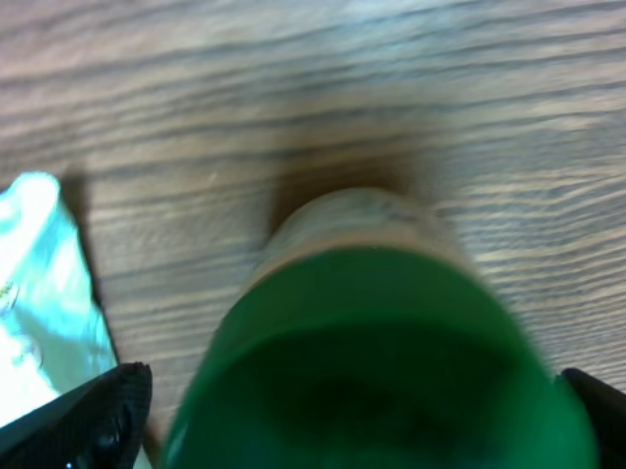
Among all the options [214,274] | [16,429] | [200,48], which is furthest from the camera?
[214,274]

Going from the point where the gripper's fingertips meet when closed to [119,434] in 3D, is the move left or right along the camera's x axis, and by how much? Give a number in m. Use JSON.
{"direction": "left", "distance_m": 0.047}

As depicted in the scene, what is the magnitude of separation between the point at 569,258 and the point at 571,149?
0.120 ft

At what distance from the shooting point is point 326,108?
12.8 cm

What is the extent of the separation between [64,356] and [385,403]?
4.62 inches

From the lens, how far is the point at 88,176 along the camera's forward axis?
14.1 centimetres

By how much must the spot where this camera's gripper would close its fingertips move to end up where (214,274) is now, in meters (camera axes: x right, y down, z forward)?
(-0.041, -0.021, 0.052)

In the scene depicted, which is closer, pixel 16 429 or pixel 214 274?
pixel 16 429

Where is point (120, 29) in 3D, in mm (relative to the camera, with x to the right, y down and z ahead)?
(-55, -60, 127)

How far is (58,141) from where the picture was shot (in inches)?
5.44

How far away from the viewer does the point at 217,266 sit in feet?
0.479

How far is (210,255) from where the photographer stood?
0.145 m

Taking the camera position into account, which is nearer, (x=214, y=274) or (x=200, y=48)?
(x=200, y=48)

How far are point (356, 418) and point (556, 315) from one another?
0.109 meters

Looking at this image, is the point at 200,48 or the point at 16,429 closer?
the point at 16,429

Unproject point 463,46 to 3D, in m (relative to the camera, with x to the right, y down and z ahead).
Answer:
(0.044, -0.055, 0.119)

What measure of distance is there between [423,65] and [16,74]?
0.398 feet

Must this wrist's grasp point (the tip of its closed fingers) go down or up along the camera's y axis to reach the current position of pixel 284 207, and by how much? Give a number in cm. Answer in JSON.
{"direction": "up", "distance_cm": 4.3}

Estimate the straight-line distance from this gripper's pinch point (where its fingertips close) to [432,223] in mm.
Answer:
63

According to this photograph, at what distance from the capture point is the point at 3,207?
4.87 inches

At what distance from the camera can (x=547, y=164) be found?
0.415 ft

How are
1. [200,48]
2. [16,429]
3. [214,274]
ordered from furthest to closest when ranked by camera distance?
[214,274], [200,48], [16,429]

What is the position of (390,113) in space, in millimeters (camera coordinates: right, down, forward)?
(24, -37, 127)

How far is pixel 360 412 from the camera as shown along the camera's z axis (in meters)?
0.064

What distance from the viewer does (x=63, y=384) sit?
0.138m

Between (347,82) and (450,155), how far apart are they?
0.039 meters

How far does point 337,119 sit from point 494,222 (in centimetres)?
6.1
